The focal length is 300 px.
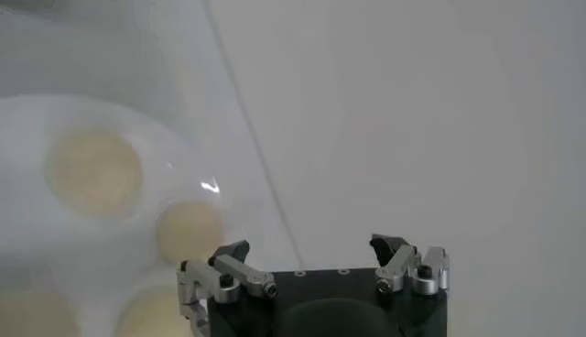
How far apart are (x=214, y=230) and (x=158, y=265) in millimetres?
101

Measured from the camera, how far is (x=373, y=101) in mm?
475

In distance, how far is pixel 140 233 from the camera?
0.324 metres

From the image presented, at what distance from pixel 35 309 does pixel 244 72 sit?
1.547 feet

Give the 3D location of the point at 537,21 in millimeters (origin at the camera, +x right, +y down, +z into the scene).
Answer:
(296, -187, 367)

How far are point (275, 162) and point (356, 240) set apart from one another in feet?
0.677

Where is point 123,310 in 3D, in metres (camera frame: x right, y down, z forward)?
(-0.162, 0.128, 0.281)

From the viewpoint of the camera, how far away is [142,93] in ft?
1.309

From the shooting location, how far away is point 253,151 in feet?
1.906

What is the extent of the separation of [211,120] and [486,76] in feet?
1.355

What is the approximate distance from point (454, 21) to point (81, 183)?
49.0 cm

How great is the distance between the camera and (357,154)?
19.67 inches

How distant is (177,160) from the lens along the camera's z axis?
15.50 inches

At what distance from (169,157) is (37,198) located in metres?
0.149

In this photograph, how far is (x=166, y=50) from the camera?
470 mm

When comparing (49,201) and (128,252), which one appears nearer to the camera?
(49,201)

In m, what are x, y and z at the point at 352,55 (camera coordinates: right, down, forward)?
(0.091, -0.189, 0.479)

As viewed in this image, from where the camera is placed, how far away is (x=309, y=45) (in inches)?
20.08

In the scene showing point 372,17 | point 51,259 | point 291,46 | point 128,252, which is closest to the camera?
point 51,259

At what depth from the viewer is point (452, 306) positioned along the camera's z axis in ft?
1.512

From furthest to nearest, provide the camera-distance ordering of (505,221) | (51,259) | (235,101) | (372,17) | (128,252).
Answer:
1. (235,101)
2. (372,17)
3. (505,221)
4. (128,252)
5. (51,259)

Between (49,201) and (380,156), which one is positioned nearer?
(49,201)

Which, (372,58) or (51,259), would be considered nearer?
(51,259)
